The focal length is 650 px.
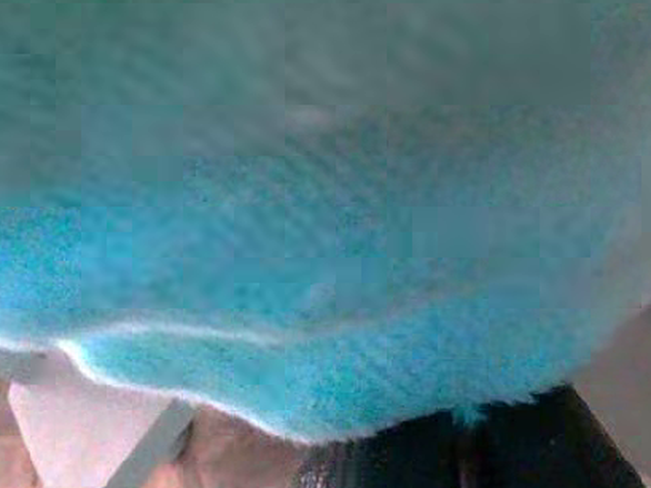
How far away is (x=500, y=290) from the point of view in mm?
62

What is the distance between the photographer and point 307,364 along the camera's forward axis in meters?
0.063

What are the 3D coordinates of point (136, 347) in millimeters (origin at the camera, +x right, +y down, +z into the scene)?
(-19, 11, 68)

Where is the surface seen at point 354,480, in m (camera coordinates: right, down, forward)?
(0.003, 0.023, 0.061)

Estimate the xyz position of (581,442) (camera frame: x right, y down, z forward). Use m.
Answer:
(0.026, 0.020, 0.062)

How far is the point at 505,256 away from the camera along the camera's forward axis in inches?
2.38

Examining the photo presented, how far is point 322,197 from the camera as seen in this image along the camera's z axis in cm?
5.7

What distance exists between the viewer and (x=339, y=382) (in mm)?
63

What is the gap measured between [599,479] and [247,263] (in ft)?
0.130

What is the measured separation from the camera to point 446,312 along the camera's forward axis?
6.1cm

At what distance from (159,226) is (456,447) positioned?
37mm

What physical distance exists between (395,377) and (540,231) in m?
0.020

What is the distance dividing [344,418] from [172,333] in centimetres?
1.9

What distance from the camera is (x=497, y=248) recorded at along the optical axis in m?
0.060

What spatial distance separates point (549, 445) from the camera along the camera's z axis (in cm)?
6.1

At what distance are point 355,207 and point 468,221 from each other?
11mm

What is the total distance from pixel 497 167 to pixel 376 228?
0.012m

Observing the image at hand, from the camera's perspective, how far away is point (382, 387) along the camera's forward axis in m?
0.063
